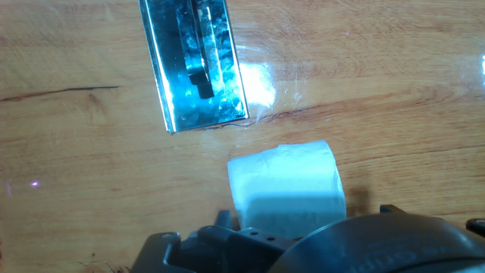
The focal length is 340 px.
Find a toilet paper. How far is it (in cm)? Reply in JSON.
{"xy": [286, 189], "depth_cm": 33.9}
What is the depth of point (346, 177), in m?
0.427
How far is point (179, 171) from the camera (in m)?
0.428
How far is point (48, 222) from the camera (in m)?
0.429
